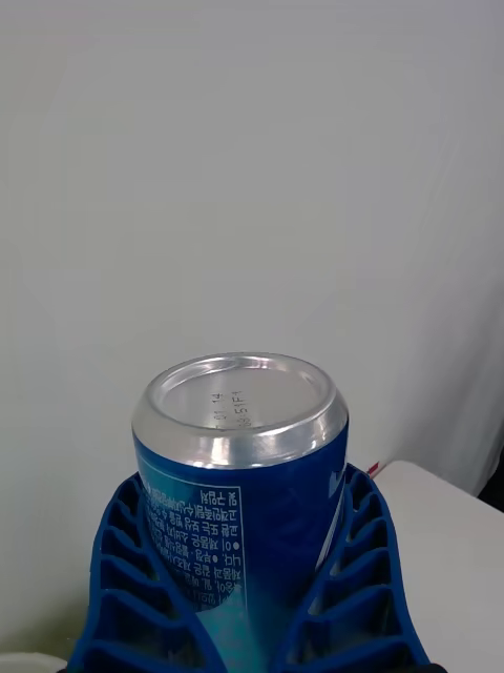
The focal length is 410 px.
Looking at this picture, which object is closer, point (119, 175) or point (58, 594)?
point (119, 175)

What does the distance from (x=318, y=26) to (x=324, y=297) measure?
251 mm

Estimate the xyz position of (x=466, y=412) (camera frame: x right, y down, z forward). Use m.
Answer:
(0.538, 0.184, 1.020)

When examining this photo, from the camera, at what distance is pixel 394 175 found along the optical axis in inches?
19.02

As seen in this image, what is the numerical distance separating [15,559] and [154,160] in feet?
1.019

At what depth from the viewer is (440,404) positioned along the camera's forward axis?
86.7cm

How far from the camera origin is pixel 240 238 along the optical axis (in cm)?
35.9

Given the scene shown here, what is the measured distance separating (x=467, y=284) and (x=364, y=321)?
0.338m

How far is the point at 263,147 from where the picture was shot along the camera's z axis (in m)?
0.342

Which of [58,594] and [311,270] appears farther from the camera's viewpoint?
[311,270]

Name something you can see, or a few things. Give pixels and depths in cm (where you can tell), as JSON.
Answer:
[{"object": "white wall", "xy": [252, 159], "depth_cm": 33.9}, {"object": "blue drink can", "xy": [240, 494]}, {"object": "pale counter", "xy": [442, 515], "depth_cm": 69.9}]

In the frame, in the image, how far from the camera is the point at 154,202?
29.4 cm

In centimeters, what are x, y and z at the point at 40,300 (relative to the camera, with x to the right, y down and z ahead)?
(-13.4, -2.4, 26.2)

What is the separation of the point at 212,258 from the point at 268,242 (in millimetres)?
65

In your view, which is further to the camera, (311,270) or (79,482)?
(311,270)

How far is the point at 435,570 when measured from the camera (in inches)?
24.06

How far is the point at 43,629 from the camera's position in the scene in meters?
0.348

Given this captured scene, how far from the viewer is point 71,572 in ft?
1.147
